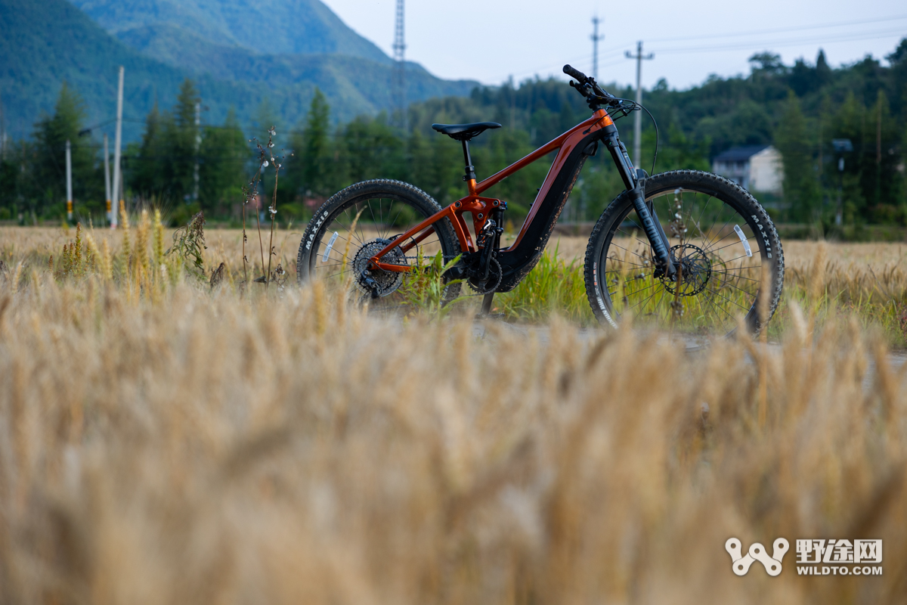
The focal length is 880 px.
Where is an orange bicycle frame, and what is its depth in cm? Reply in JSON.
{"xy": [493, 203], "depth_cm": 364.4}
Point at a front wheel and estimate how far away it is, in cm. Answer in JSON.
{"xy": [701, 252], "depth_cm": 332.4}
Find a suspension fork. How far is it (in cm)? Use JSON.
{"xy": [639, 203], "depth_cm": 332.1}
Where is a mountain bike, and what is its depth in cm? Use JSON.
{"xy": [626, 250], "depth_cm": 372.5}
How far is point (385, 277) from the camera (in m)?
3.817
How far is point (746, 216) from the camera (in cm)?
325.8
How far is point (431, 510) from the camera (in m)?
1.472
